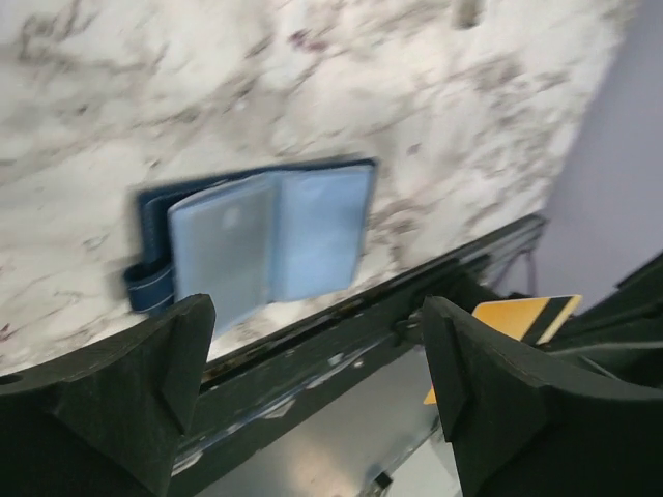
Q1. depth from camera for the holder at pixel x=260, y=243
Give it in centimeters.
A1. 24.5 centimeters

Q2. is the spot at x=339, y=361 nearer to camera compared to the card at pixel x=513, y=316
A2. no

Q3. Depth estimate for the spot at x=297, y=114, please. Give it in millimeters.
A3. 233 millimeters

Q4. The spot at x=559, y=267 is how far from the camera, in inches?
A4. 29.2 inches

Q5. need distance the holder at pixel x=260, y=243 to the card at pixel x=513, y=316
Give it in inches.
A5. 5.7 inches

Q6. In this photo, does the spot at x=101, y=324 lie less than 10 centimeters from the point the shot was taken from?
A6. no

